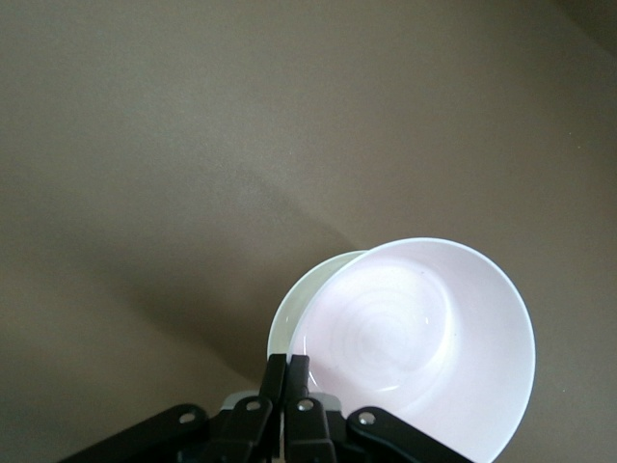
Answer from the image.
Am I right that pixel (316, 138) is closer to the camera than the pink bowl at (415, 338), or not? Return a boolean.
false
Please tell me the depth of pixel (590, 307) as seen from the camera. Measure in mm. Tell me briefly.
Relative to the camera, pixel (590, 307) sits at a depth of 305 mm.
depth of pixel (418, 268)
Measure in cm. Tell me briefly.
Seen from the camera, pixel (418, 268) lies at a depth of 19.0 cm.
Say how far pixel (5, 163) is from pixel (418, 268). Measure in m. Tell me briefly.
The straight-line distance between pixel (5, 163) and pixel (418, 268) is 0.245 m.
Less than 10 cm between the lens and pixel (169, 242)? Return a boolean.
false
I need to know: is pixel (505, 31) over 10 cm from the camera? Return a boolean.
true
